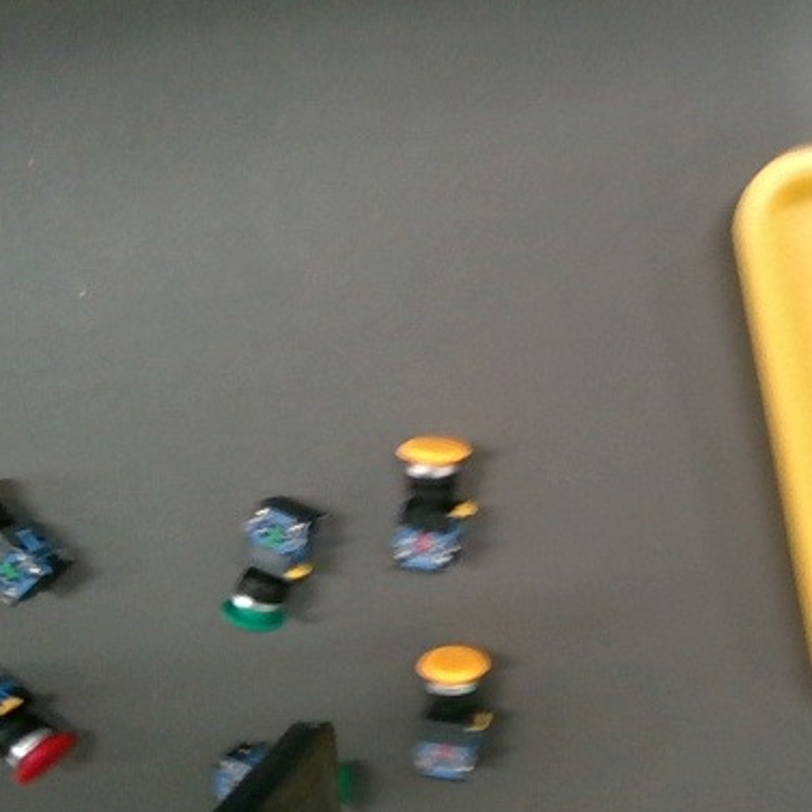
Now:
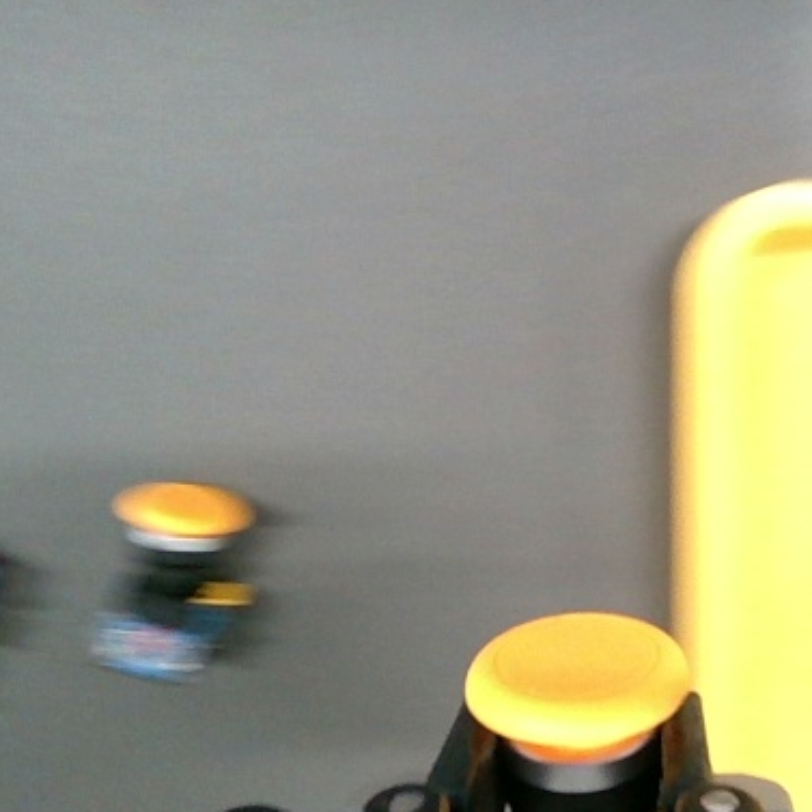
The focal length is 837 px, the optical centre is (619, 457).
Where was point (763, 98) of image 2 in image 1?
[769, 99]
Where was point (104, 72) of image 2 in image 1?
[348, 176]
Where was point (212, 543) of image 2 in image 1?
[452, 468]
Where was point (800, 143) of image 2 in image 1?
[801, 123]
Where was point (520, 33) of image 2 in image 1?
[601, 94]
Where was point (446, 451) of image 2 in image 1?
[596, 382]
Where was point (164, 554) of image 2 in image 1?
[424, 477]
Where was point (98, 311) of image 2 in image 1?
[359, 329]
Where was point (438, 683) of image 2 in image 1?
[615, 554]
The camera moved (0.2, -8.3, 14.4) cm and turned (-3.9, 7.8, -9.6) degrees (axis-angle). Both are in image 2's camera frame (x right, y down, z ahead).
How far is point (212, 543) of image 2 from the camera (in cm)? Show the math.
Same point in image 1: (452, 468)
Lens distortion: small
Without the rotation = (452, 468) rotated by (3.9, -7.8, 9.6) degrees = (335, 372)
Parallax in y = 372 - 543 = -171 px
Pixels from centre = 372 - 457 = -85 px
Depth = (focal length * move down - pixels from centre * move ahead) / parallax = (837 * (-8.3) - (-85) * 14.4) / (-171) = (-6947.1 - (-1224)) / (-171) = -5723.1 / (-171) = 33.5 cm
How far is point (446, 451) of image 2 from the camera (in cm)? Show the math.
Same point in image 1: (596, 382)
Lens distortion: small
Without the rotation = (596, 382) rotated by (3.9, -7.8, 9.6) degrees = (499, 311)
Parallax in y = 311 - 451 = -140 px
Pixels from centre = 311 - 457 = -146 px
Depth = (focal length * move down - pixels from centre * move ahead) / parallax = (837 * (-8.3) - (-146) * 14.4) / (-140) = (-6947.1 - (-2102.4)) / (-140) = -4844.7 / (-140) = 34.6 cm
